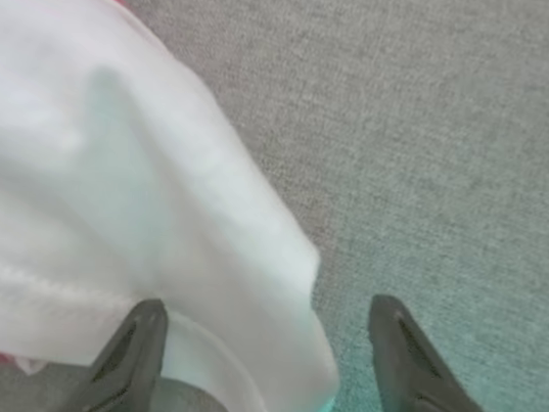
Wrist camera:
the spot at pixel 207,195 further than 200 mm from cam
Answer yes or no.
No
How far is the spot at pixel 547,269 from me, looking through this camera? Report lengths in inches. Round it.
Around 5 in.
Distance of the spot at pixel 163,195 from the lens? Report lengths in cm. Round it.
Approximately 9 cm.
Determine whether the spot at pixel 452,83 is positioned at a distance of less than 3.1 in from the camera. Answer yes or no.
No
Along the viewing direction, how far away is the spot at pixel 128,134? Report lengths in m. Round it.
I'd estimate 0.09 m.
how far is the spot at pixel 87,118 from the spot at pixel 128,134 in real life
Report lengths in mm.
About 7 mm.
